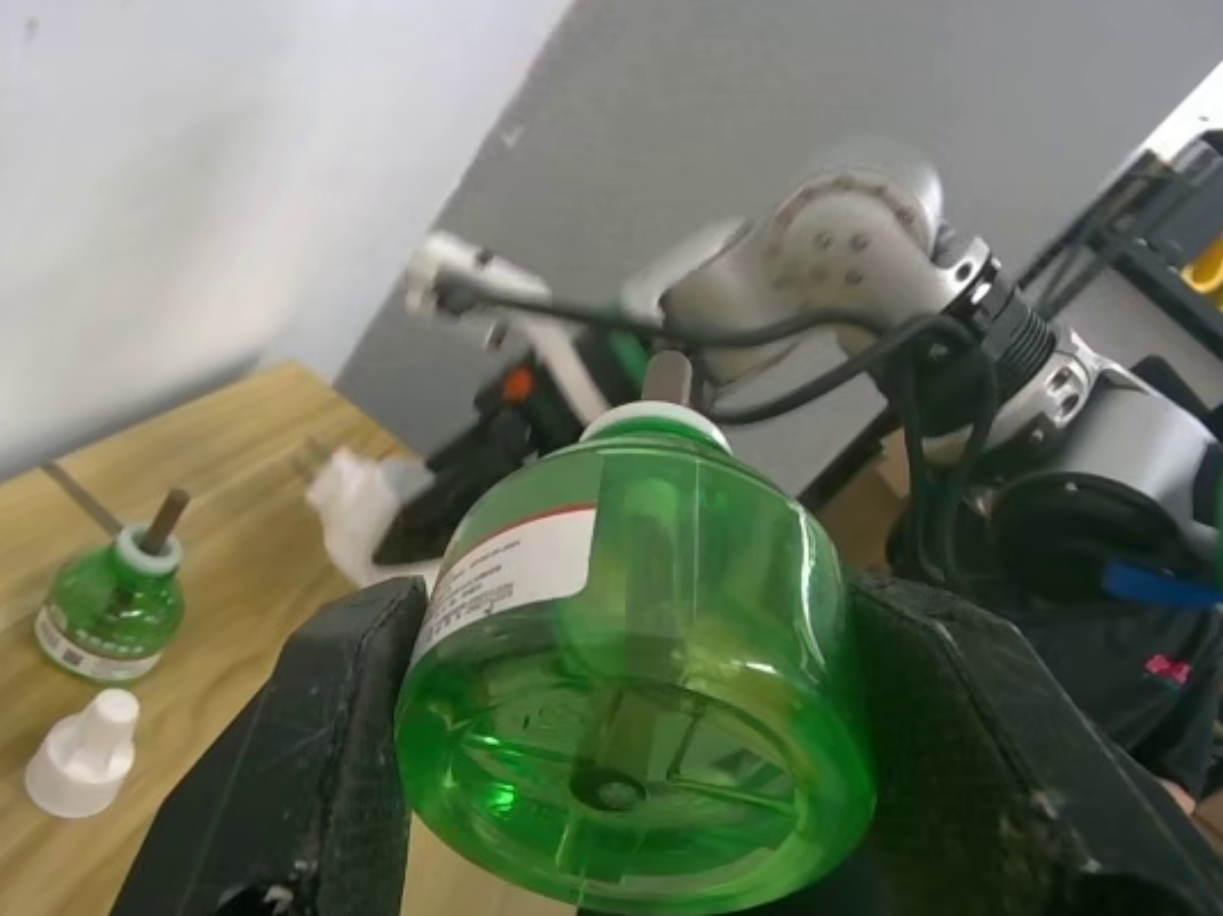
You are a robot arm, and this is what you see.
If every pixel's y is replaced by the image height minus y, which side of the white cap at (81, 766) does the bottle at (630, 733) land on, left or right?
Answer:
right
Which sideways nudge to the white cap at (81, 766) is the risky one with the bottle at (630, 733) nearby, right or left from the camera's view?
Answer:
right
